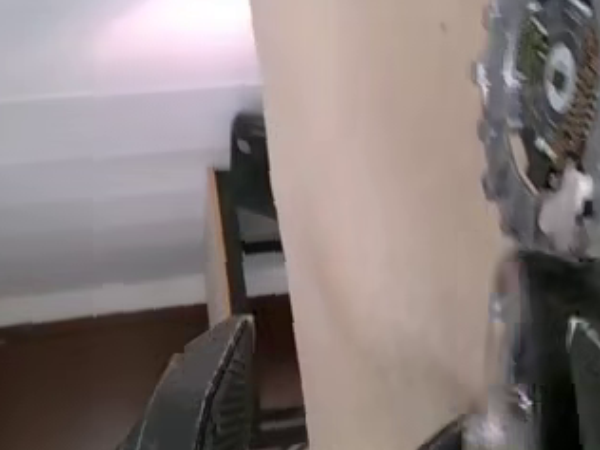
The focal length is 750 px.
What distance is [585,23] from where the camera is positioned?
162 millimetres

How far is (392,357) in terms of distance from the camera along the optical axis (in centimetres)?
41.5

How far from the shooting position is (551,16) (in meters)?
0.178

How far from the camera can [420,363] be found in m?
0.367

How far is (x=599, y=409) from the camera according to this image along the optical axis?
98 millimetres

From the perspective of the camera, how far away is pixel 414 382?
377 mm

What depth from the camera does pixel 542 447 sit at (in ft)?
0.418
